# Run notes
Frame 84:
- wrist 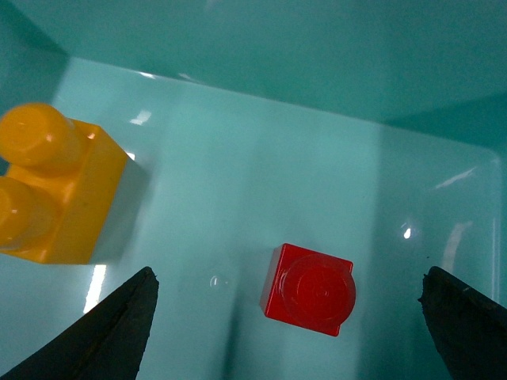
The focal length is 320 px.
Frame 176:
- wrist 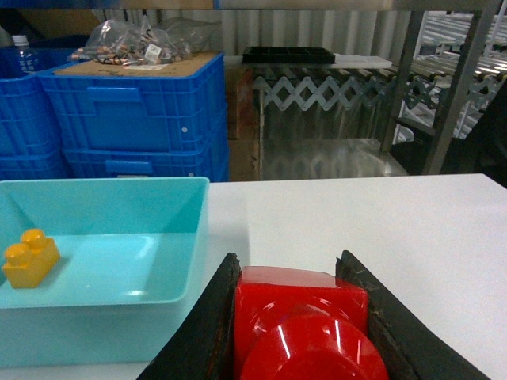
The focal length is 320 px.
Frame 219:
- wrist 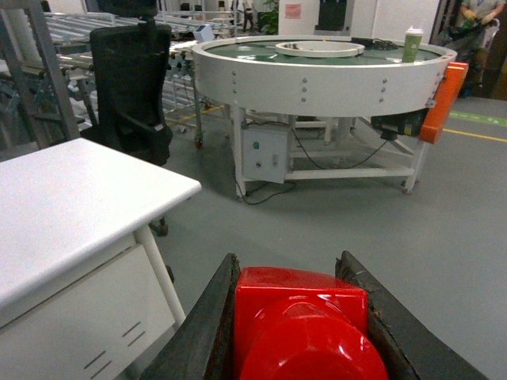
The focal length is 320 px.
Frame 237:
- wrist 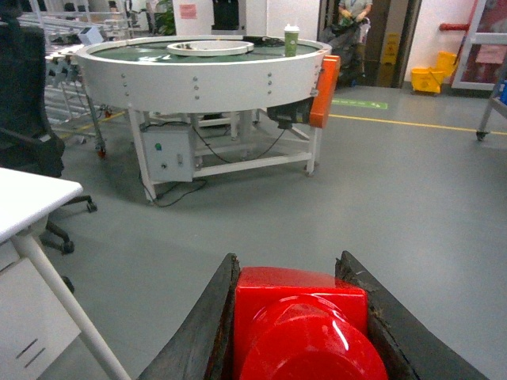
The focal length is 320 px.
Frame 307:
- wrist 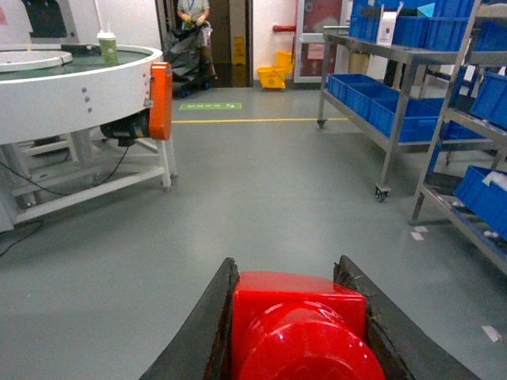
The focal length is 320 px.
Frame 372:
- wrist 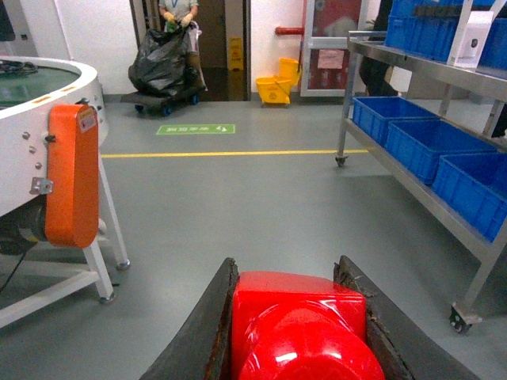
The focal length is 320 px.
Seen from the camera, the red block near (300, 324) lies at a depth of 2.6 inches.
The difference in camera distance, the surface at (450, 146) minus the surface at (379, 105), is -18.9 inches.
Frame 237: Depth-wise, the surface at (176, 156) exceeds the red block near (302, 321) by 69.8 inches.
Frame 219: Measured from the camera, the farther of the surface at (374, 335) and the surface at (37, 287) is the surface at (37, 287).
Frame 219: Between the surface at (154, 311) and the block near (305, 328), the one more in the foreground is the block near (305, 328).
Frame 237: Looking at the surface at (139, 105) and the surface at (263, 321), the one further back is the surface at (139, 105).
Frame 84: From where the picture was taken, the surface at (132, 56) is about 6.7 inches away.
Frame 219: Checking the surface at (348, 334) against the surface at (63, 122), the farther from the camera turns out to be the surface at (63, 122).
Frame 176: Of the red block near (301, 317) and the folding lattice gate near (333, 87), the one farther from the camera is the folding lattice gate.
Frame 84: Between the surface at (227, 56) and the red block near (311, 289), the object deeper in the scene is the surface at (227, 56).
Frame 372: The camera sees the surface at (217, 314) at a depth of 2.8 inches.
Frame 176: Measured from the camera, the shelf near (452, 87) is 38.2 inches away.
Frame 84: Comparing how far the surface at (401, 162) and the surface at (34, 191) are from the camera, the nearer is the surface at (34, 191).
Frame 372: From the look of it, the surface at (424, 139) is 72.2 inches from the camera.
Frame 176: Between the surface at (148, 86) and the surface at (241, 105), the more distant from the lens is the surface at (241, 105).
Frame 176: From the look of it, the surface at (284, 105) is 60.9 inches from the camera.
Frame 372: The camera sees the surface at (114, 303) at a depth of 53.3 inches.
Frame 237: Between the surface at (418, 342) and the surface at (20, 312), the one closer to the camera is the surface at (418, 342).
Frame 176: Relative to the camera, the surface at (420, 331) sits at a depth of 2.6 inches.
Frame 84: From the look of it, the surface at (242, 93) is 7.2 inches from the camera.
